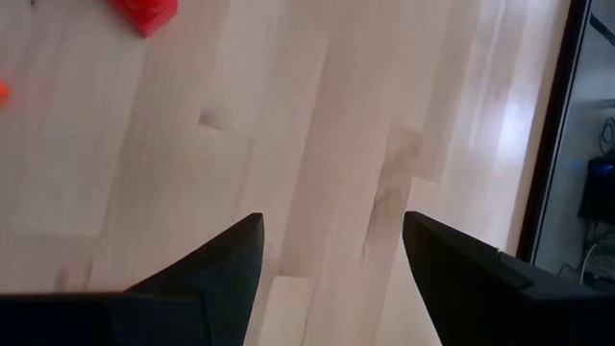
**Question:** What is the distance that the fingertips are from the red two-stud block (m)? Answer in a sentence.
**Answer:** From the end effector fingertips to the red two-stud block it is 0.193 metres.

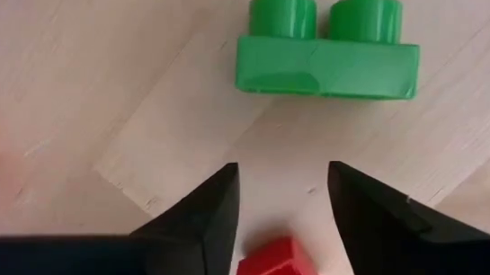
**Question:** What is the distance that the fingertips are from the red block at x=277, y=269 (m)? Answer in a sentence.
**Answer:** From the end effector fingertips to the red block at x=277, y=269 it is 0.050 metres.

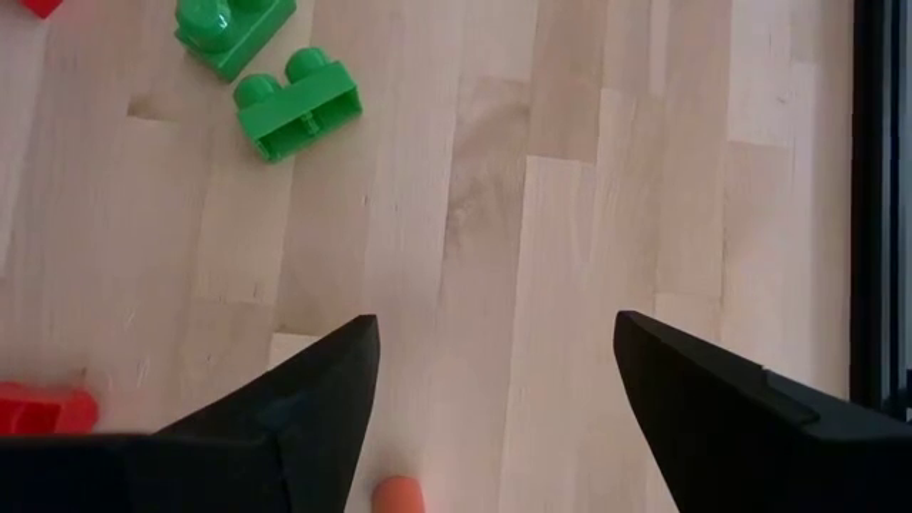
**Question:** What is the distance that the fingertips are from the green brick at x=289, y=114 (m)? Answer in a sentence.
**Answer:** From the end effector fingertips to the green brick at x=289, y=114 it is 0.185 metres.

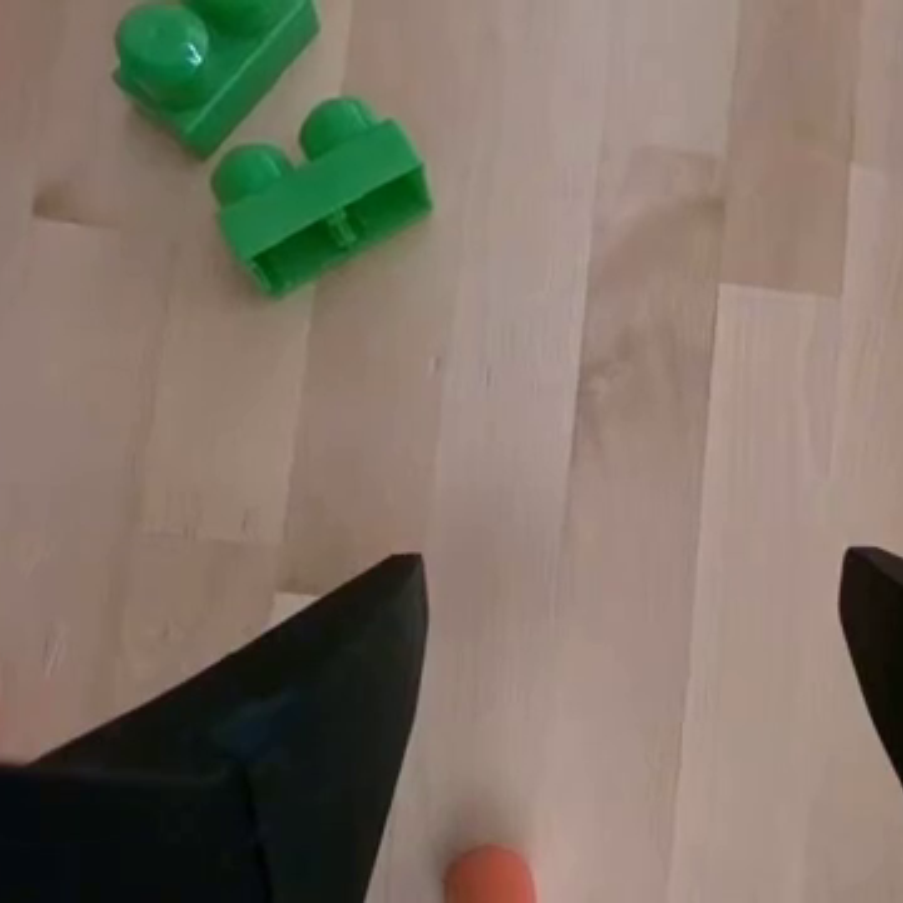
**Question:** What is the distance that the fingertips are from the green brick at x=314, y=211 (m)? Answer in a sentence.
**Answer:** From the end effector fingertips to the green brick at x=314, y=211 it is 0.181 metres.

